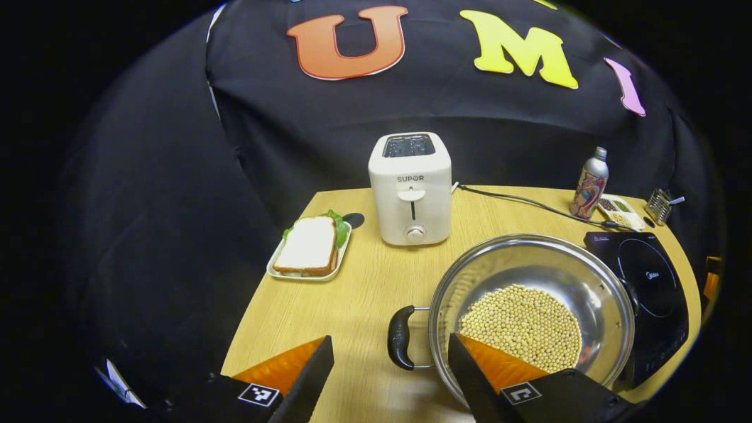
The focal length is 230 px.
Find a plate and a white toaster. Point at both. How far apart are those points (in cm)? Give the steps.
Plate: at (271, 271), depth ≈ 34.7 cm
White toaster: at (410, 157), depth ≈ 30.6 cm
Difference in the image plane ≈ 30.4 cm
Depth difference = 34.7 − 30.6 = 4.1 cm
Distance = √(difference in the image plane² + depth difference²) = √(30.4² + 4.1²) = 30.7 cm
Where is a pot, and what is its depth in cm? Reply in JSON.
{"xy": [540, 262], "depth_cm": 26.7}
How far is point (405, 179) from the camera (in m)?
0.284
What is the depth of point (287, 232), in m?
0.391
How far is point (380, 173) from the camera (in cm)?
28.4
